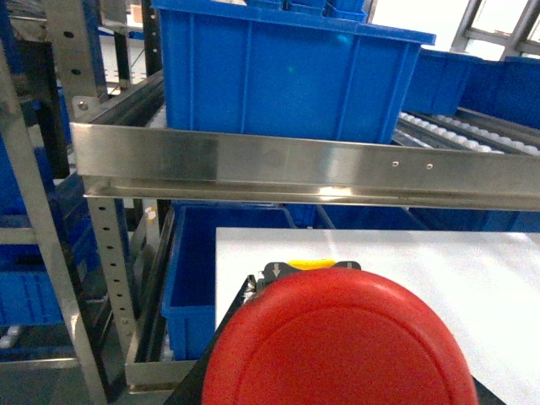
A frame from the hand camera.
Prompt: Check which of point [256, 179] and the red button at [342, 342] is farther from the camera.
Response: point [256, 179]

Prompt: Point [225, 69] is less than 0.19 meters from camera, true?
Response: no

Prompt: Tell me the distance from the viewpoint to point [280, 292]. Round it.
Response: 0.08 meters

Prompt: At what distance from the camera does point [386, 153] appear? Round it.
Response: 0.49 meters

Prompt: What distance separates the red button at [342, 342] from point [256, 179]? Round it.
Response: 0.40 meters

